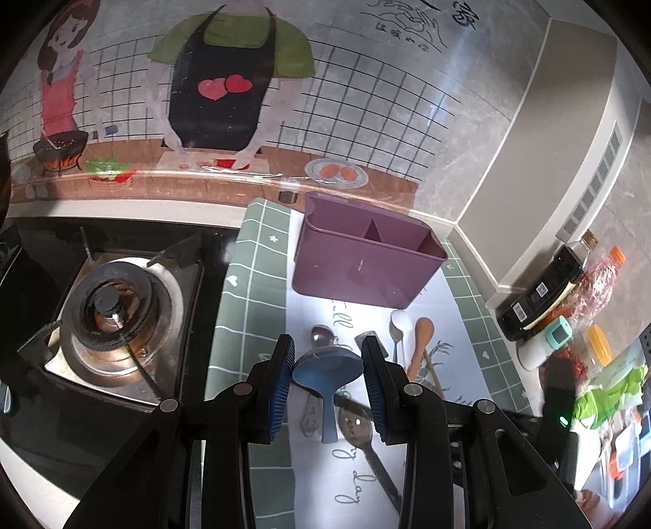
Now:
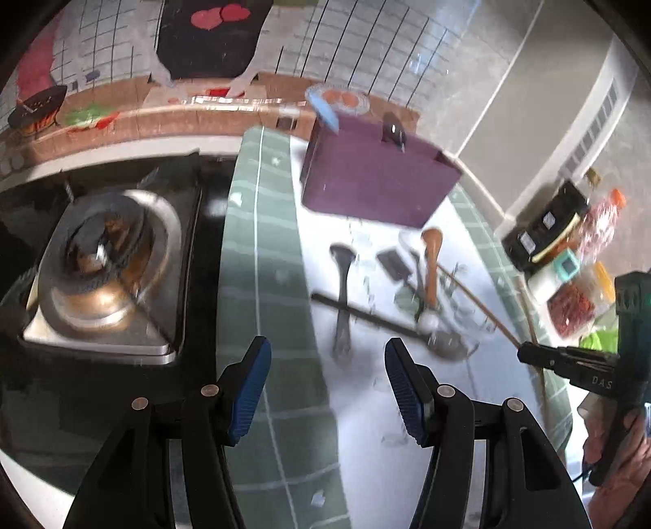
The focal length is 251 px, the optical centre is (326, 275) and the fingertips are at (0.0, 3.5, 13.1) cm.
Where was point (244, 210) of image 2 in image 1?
[238, 291]
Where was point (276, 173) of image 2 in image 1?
[272, 252]
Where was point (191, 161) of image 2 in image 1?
[195, 243]
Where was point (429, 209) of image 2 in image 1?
[413, 292]
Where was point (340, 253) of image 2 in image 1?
[321, 335]
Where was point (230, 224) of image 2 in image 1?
[225, 302]
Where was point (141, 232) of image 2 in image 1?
[150, 305]
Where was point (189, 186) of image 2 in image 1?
[193, 263]
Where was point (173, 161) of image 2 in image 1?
[179, 243]
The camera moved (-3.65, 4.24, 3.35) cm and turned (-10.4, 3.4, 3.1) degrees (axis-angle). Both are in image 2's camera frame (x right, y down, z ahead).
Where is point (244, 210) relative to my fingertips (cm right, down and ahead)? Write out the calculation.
In image 1: (238, 291)
Lens distortion: too large to triangulate
Estimated depth ≈ 24.6 cm
Right of the camera ≈ -8.5 cm
Down from the camera ≈ -6.7 cm
Offset = (right, down, depth) - fingertips = (-8.5, -6.7, 24.6) - (0.0, 3.5, 13.1) = (-8.5, -10.2, 11.5) cm
Between the fingers? no
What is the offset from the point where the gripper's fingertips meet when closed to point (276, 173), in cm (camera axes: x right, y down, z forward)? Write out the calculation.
In image 1: (272, 252)
Lens distortion: too large to triangulate
Estimated depth ≈ 30.8 cm
Right of the camera ≈ -6.6 cm
Down from the camera ≈ -13.5 cm
Offset = (right, down, depth) - fingertips = (-6.6, -13.5, 30.8) - (0.0, 3.5, 13.1) = (-6.6, -17.0, 17.7) cm
Between the fingers? no
